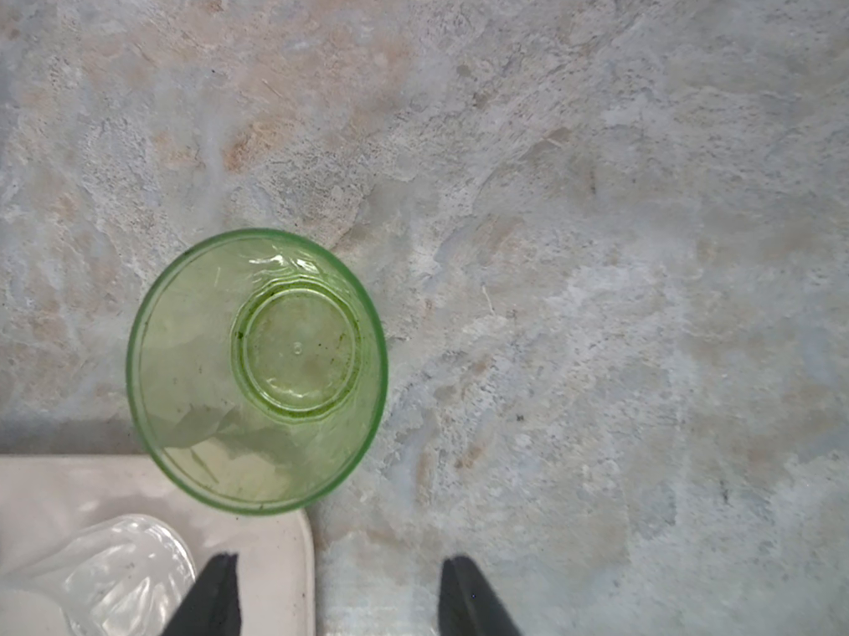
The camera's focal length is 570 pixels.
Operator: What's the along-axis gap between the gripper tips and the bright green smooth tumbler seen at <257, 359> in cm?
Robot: 13.3
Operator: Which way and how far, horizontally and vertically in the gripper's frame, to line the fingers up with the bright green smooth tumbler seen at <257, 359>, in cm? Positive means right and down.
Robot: -3.3, 5.2
